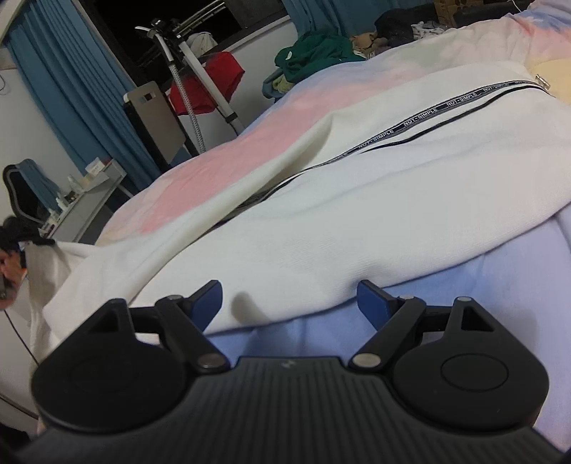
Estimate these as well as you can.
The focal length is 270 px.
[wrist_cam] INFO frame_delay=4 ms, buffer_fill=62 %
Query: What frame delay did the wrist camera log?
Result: The logged frame delay was 4 ms.
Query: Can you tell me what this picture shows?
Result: A large white cloth with a dark patterned trim lies across a pastel-coloured bed, with black gripper jaws in the foreground and a cluttered room behind.
Query: Which object has the greater depth, the spot at (390, 307) or the spot at (206, 107)? Answer in a sentence.
Result: Of the spot at (390, 307) and the spot at (206, 107), the one farther from the camera is the spot at (206, 107).
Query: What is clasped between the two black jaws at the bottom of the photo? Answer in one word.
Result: Nothing
Query: How far does the camera sit from the white garment located at (357, 221) in centimeters? Round it. Answer in a sentence.
Result: The white garment located at (357, 221) sits 18 centimeters from the camera.
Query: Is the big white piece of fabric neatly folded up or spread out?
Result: spread out
